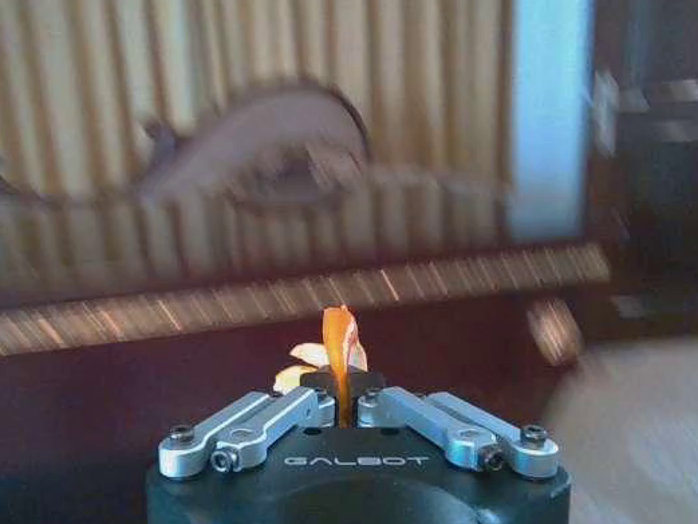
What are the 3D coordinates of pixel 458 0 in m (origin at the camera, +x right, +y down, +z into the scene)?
(0.537, -1.283, 2.593)

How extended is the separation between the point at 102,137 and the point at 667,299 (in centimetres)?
240.9

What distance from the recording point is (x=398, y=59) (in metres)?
2.561

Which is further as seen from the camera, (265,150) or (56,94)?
(56,94)

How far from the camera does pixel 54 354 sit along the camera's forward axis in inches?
15.63

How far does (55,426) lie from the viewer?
39.2 cm

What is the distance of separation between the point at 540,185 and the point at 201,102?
1514 millimetres

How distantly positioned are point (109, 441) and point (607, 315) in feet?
6.618

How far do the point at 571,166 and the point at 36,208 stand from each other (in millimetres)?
1943

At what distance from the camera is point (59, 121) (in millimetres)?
2196

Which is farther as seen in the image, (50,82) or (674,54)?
(50,82)

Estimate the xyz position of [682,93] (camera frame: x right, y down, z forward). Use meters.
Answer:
(1.136, -0.577, 1.853)

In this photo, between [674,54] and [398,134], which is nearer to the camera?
[674,54]

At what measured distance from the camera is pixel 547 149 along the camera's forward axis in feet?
7.071

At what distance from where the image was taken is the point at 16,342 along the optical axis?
0.387 meters

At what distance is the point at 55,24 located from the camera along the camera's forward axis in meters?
2.104

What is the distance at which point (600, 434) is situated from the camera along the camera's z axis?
1536mm

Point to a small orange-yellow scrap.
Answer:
(339, 341)
